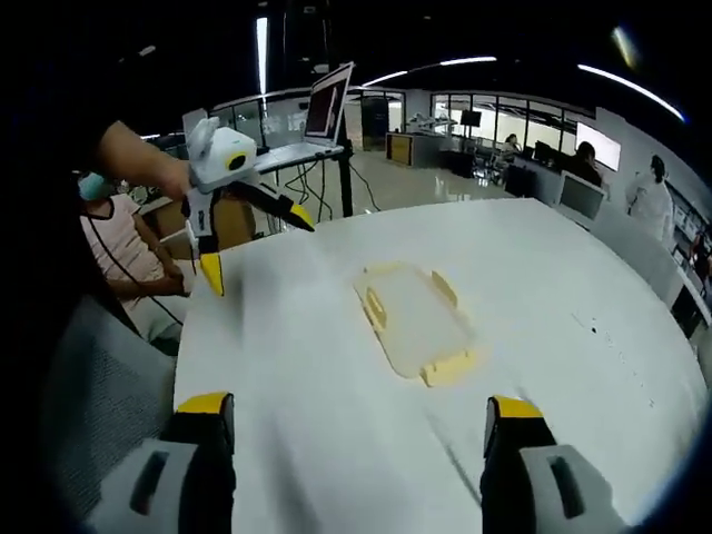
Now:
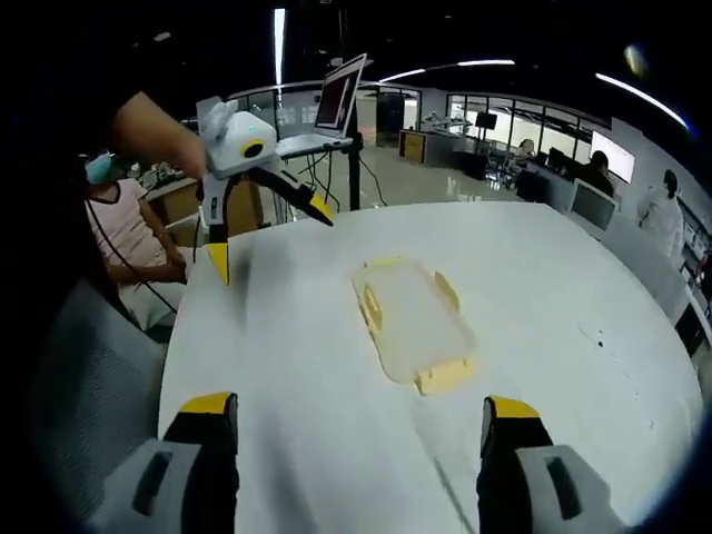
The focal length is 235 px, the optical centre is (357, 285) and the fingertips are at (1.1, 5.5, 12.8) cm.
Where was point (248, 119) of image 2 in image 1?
[230, 134]
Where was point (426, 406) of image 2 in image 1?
[433, 397]
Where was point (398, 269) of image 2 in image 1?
[398, 273]
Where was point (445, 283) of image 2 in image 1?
[443, 282]
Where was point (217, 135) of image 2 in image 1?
[202, 150]
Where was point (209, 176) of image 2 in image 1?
[194, 191]
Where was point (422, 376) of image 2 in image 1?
[427, 370]
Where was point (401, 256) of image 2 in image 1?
[400, 260]
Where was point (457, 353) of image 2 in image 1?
[459, 346]
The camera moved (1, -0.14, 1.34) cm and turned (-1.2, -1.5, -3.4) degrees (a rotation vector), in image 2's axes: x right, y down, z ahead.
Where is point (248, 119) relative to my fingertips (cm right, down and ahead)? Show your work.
Same point in image 1: (230, 134)
Lens distortion: too large to triangulate
Estimated depth ≈ 18.3 cm
Right of the camera ≈ -11.5 cm
Down from the camera ≈ -17.6 cm
Offset = (right, down, depth) - fingertips = (-11.5, -17.6, 18.3) - (1.1, 5.5, 12.8) = (-12.6, -23.1, 5.5) cm
Is that point where the fingertips would close? no
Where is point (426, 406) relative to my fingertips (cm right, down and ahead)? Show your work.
Same point in image 1: (433, 397)
Lens distortion: large, but it has little effect on this depth
With the camera's turn undone = (433, 397) rotated by (1.2, 1.5, 3.4) degrees = (432, 396)
Shift in y = 396 - 406 = -10 px
Pixels from centre = 396 - 285 = 111 px
Depth = (focal length * move down - pixels from centre * move ahead) / shift = (235 * (-0.14) - 111 * 1.34) / (-10) = (-32.9 - 148.74) / (-10) = -181.64 / (-10) = 18.2 cm
Right of the camera ≈ 6.1 cm
Down from the camera ≈ 10.8 cm
Offset = (right, down, depth) - fingertips = (6.1, 10.8, 18.2) - (1.1, 5.5, 12.8) = (5.0, 5.3, 5.4) cm
Is that point where the fingertips would close? no
